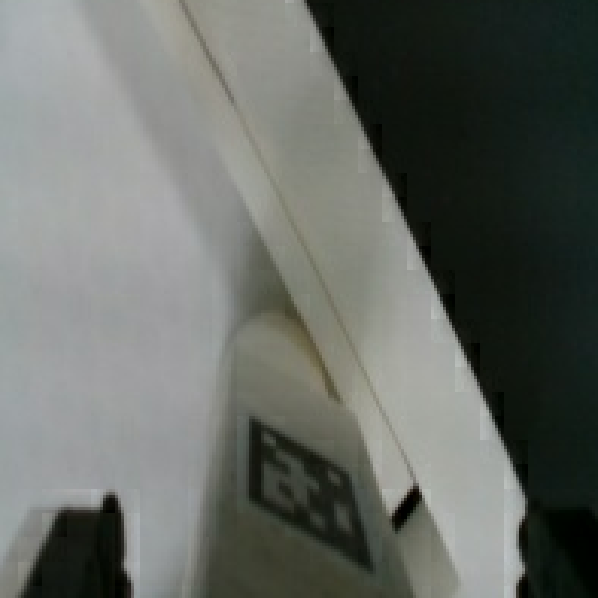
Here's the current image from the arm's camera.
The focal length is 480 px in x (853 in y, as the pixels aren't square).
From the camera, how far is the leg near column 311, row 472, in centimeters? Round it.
Roughly 9 cm from the viewpoint.
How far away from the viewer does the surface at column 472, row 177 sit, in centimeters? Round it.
It's roughly 14 cm from the lens.
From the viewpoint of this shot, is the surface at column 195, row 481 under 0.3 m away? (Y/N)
Y
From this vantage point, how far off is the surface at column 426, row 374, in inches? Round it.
Approximately 5 in.
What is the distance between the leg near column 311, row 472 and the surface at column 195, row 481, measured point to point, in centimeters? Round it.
It comes to 7 cm.
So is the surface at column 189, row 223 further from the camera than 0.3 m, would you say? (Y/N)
N
